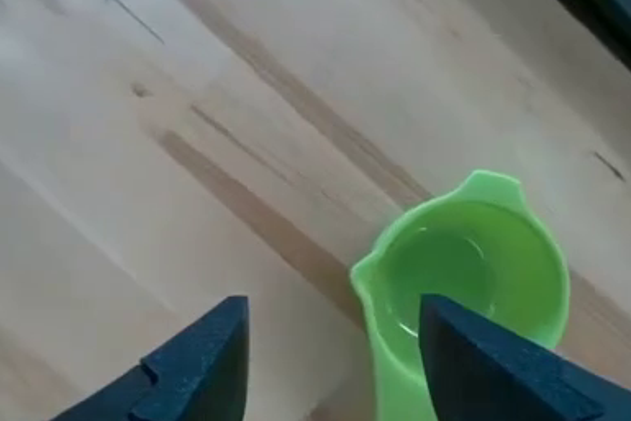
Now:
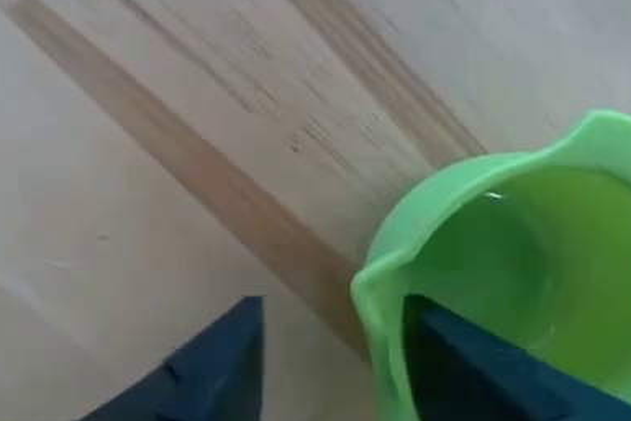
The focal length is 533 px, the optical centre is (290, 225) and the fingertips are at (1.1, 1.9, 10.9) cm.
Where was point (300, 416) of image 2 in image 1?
[331, 381]
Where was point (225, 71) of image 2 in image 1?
[275, 164]
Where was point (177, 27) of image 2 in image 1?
[249, 142]
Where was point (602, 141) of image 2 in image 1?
[481, 188]
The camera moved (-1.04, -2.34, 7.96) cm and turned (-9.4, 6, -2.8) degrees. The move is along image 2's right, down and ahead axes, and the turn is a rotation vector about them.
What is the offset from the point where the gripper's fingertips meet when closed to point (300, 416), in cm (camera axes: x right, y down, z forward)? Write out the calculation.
In image 1: (331, 381)
Lens distortion: small
Corrected for the turn = (331, 381) rotated by (9.4, -6, 2.8) degrees = (269, 290)
Parallax in y = 290 - 416 = -126 px
Pixels from centre = 290 - 225 = 65 px
Depth = (focal length × move down - pixels from centre × move ahead) / parallax = (533 × (-2.34) - 65 × 7.96) / (-126) = (-1247.22 - 517.4) / (-126) = -1764.62 / (-126) = 14.0 cm
Right of the camera = (x - centre x) × depth / focal length = (300 - 290) × 14.0 / 533 = 0.3 cm
Down from the camera = (y - centre y) × depth / focal length = (416 - 225) × 14.0 / 533 = 5.0 cm
Offset = (right, down, depth) - fingertips = (0.3, 5.0, 14.0) - (1.1, 1.9, 10.9) = (-0.8, 3.1, 3.1) cm
Between the fingers? no
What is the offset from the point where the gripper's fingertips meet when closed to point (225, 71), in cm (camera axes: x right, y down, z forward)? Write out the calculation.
In image 1: (275, 164)
Lens distortion: small
Corrected for the turn = (275, 164) rotated by (9.4, -6, 2.8) degrees = (223, 70)
Parallax in x = 223 - 225 = -2 px, too small to triangulate
Estimated depth ≈ 11.4 cm
Right of the camera = (x - centre x) × depth / focal length = (225 - 290) × 11.4 / 533 = -1.4 cm
Down from the camera = (y - centre y) × depth / focal length = (71 - 225) × 11.4 / 533 = -3.3 cm
Offset = (right, down, depth) - fingertips = (-1.4, -3.3, 11.4) - (1.1, 1.9, 10.9) = (-2.5, -5.2, 0.5) cm
Between the fingers? no
